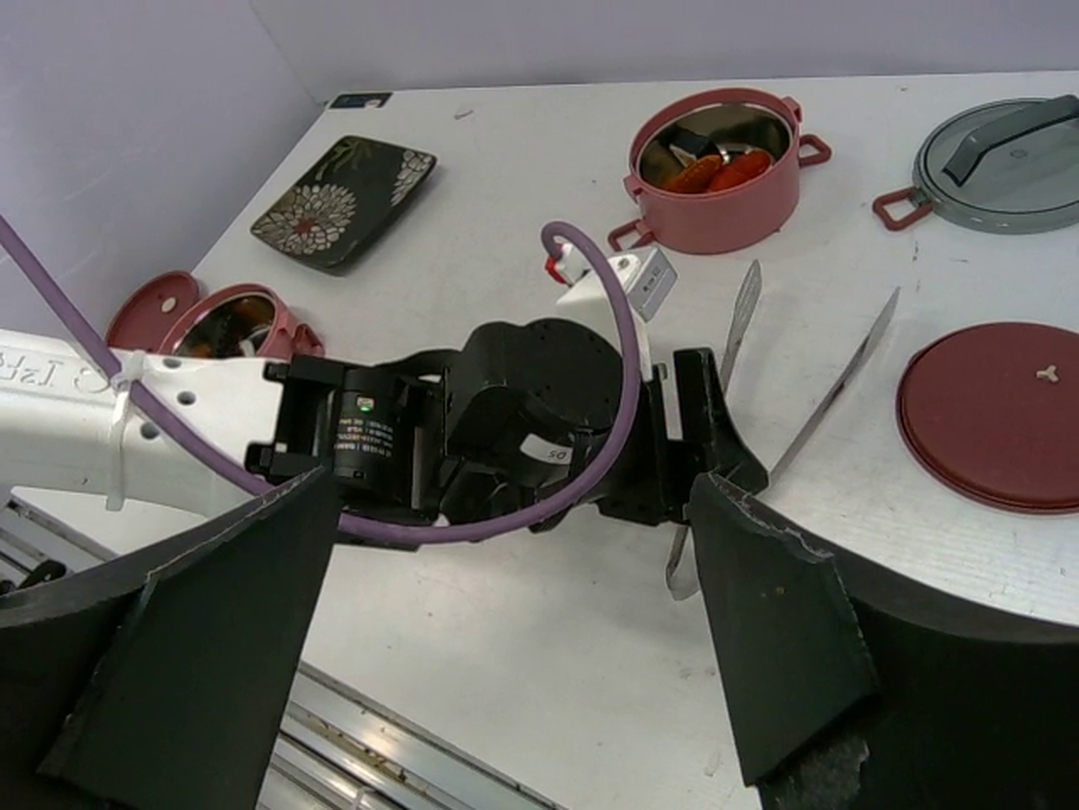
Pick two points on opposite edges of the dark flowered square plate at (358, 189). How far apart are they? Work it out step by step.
Real size ≈ 19.4 cm
Opposite edges: (289, 257), (399, 147)
Size in the image = sqrt((399 - 289)^2 + (257 - 147)^2) = 156 px
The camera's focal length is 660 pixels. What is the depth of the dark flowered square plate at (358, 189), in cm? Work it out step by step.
Depth = focal length * real size / size in the image = 660 * 19.4 / 156 = 82.1 cm
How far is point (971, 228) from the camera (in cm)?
51.3
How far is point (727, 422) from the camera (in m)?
0.381
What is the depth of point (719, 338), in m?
0.537
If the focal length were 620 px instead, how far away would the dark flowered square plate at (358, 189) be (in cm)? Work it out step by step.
Depth = focal length * real size / size in the image = 620 * 19.4 / 156 = 77.1 cm
